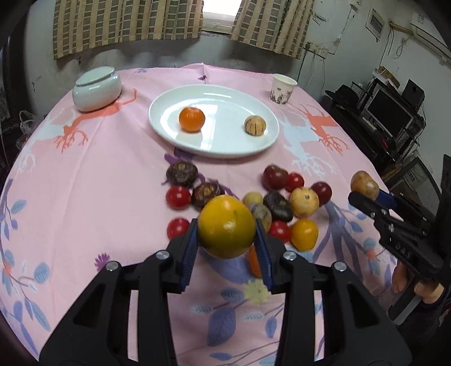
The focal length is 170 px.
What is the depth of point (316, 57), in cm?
91.6
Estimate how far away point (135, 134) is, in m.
0.269
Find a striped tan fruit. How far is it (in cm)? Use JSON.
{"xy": [255, 125], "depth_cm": 30.5}
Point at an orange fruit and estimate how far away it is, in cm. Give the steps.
Position in the image: (192, 119)
Endpoints: (178, 119), (205, 119)
Span in pixels = 205 - 178 = 27 px
Real span ≈ 4.5 cm
Depth = focal length * real span / span in pixels = 170 * 4.5 / 27 = 28.3 cm
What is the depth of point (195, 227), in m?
0.106
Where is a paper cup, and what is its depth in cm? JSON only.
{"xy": [284, 89], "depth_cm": 40.1}
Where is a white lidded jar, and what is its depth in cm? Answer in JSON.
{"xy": [97, 89], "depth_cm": 27.1}
